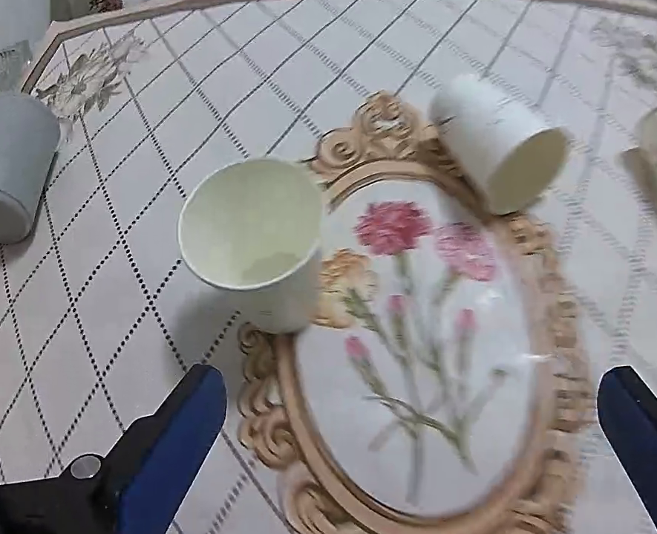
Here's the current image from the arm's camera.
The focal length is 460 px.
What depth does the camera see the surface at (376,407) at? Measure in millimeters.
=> 257 mm
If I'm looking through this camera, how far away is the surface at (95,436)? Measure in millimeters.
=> 259 mm
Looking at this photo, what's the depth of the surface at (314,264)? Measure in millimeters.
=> 224 mm
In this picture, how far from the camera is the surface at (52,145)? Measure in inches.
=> 13.8 in
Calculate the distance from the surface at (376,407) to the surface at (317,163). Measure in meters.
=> 0.188 m
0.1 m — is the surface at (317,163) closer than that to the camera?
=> no
